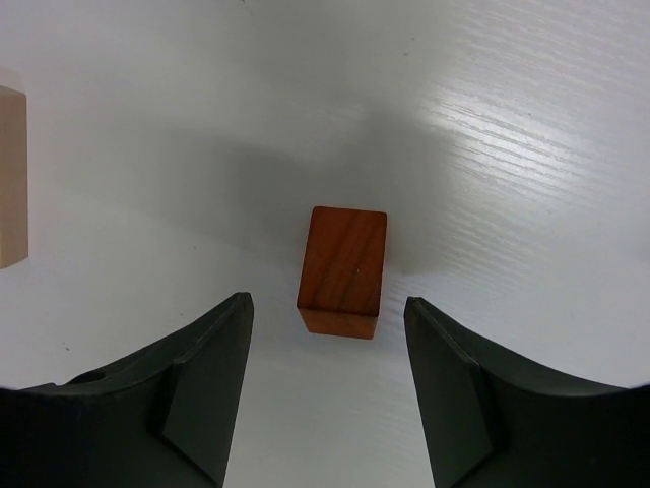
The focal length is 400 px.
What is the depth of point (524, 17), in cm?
12.9
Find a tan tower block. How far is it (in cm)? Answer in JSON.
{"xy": [9, 177], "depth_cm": 16.3}
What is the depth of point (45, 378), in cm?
21.0
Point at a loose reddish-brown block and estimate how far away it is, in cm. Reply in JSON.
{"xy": [343, 266], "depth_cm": 14.5}
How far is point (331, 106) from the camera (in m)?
0.145
